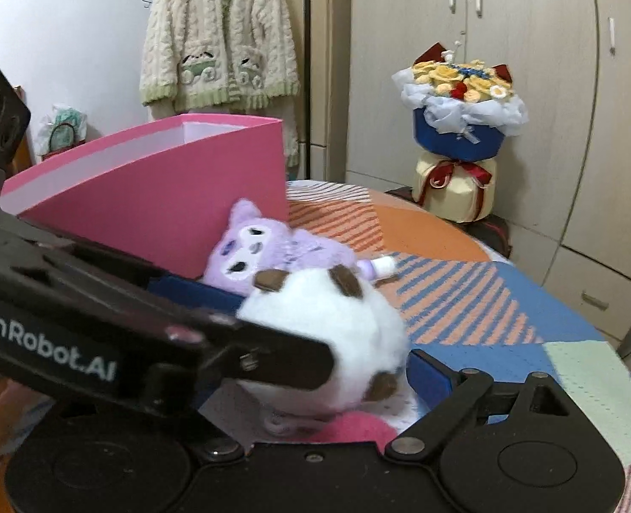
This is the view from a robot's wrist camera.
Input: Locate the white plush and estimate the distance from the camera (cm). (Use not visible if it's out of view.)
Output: 352,331, 11.8 cm
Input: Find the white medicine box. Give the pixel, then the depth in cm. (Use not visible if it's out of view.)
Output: not visible
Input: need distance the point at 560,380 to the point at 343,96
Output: 117.9 cm
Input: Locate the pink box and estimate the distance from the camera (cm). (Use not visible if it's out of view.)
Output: 174,195, 20.8 cm
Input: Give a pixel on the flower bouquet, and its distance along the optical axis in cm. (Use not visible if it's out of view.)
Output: 458,132, 51.6 cm
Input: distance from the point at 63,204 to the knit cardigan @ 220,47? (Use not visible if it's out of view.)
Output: 97.0 cm
